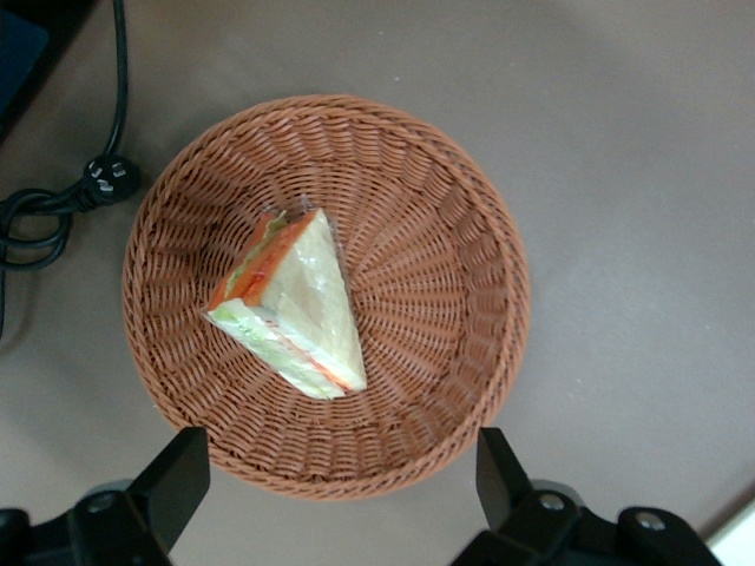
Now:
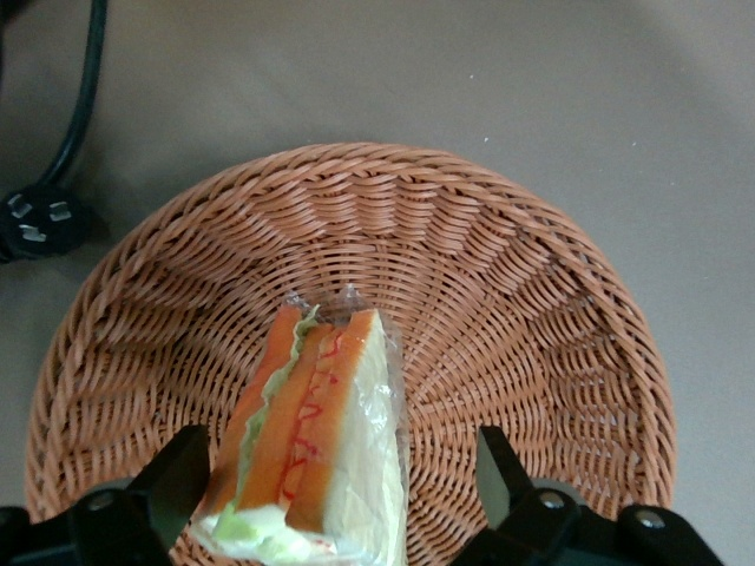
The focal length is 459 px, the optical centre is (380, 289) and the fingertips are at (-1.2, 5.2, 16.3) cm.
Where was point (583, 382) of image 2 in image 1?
[473, 246]
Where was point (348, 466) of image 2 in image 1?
[282, 283]
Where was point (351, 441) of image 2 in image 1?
[287, 273]
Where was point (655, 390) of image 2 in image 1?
[511, 242]
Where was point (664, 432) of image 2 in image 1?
[518, 269]
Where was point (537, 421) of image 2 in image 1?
[450, 279]
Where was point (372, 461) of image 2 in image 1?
[312, 294]
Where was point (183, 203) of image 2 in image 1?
[188, 152]
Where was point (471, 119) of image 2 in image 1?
[384, 66]
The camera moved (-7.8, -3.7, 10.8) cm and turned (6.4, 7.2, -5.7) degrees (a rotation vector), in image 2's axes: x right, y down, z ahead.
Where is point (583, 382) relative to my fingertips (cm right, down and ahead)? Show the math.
In image 1: (473, 246)
Lens distortion: small
Corrected for the turn = (473, 246) rotated by (-6.4, -7.2, 5.7) degrees = (415, 304)
Parallax in x = 415 - 583 = -168 px
Pixels from centre = 415 - 380 = 35 px
Depth = (focal length * move right - pixels from centre * move ahead) / parallax = (459 * (-7.8) - 35 * 10.8) / (-168) = (-3580.2 - 378) / (-168) = -3958.2 / (-168) = 23.6 cm
Right of the camera = (x - centre x) * depth / focal length = (583 - 380) * 23.6 / 459 = 10.4 cm
Down from the camera = (y - centre y) * depth / focal length = (382 - 289) * 23.6 / 459 = 4.8 cm
From the fingertips = (right, down, depth) - fingertips = (10.4, 4.8, 23.6) - (-1.2, 5.2, 16.3) = (11.6, -0.4, 7.3) cm
Would closing now pinch that exact spot? no
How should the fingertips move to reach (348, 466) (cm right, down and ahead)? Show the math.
In image 1: (282, 283)
Lens distortion: small
Corrected for the turn = (282, 283) rotated by (-6.4, -7.2, 5.7) degrees = (218, 322)
Parallax in y = 322 - 466 = -144 px
Pixels from centre = 322 - 289 = 33 px
Depth = (focal length * move down - pixels from centre * move ahead) / parallax = (459 * (-3.7) - 33 * 10.8) / (-144) = (-1698.3 - 356.4) / (-144) = -2054.7 / (-144) = 14.3 cm
Right of the camera = (x - centre x) * depth / focal length = (348 - 380) * 14.3 / 459 = -1.0 cm
Down from the camera = (y - centre y) * depth / focal length = (466 - 289) * 14.3 / 459 = 5.5 cm
From the fingertips = (right, down, depth) - fingertips = (-1.0, 5.5, 14.3) - (-1.2, 5.2, 16.3) = (0.2, 0.3, -2.0) cm
Would closing now pinch that exact spot? yes
